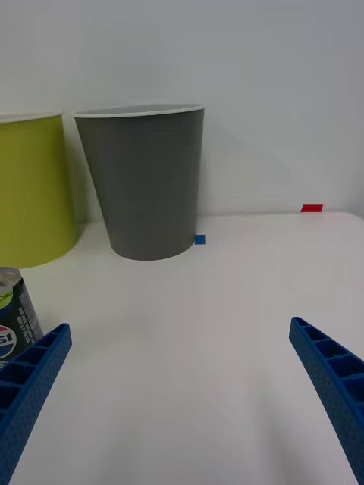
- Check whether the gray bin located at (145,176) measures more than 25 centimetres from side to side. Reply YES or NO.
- NO
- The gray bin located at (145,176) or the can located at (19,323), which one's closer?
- The can
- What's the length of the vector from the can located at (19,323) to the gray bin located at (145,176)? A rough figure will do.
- Around 24 centimetres
